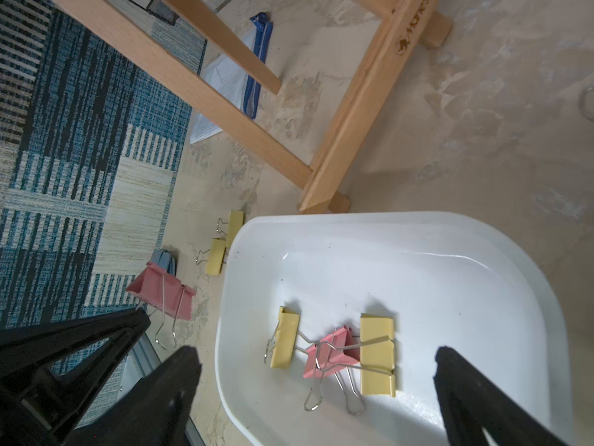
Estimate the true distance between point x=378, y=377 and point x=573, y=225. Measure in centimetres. 15.3
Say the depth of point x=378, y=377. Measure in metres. 0.183
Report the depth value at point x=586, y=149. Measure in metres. 0.130
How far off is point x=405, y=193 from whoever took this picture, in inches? 8.0
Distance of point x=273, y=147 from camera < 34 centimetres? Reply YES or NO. YES
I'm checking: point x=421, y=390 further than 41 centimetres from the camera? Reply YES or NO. NO
